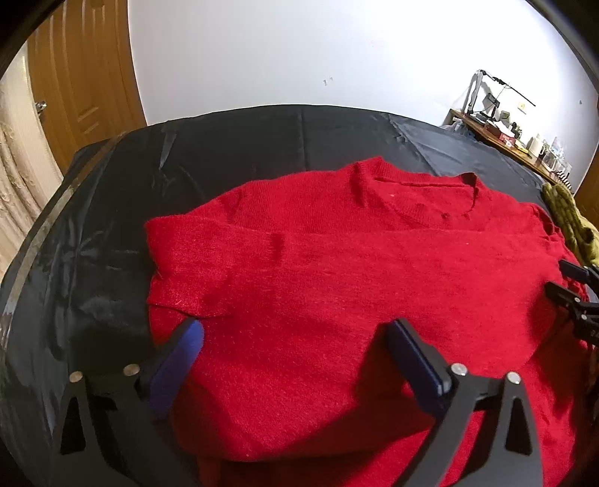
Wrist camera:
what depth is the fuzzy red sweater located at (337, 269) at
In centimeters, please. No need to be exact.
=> Seen from the camera, the fuzzy red sweater located at (337, 269) lies at a depth of 12 cm.
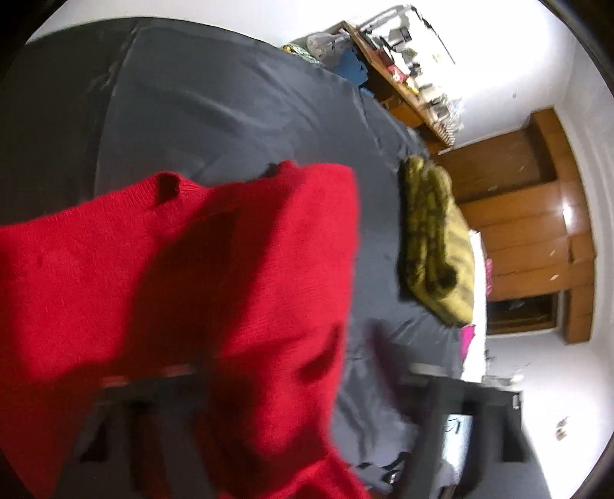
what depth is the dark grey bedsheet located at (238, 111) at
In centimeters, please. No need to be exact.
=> Seen from the camera, the dark grey bedsheet located at (238, 111) lies at a depth of 15 cm.
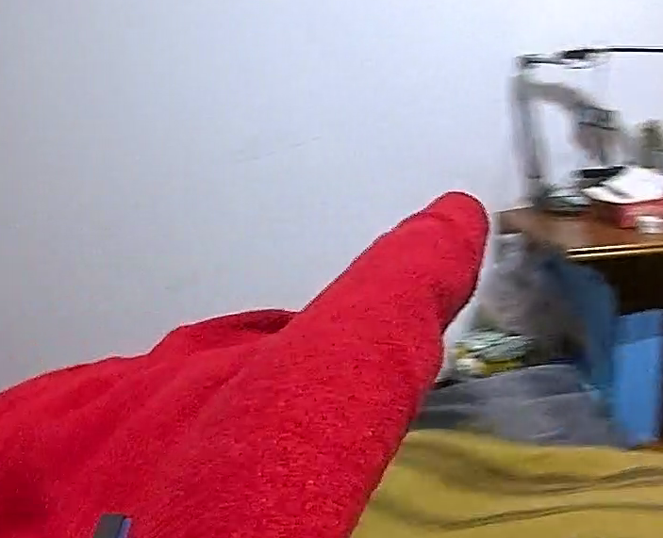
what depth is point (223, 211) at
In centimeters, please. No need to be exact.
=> Seen from the camera, point (223, 211) lies at a depth of 148 cm.
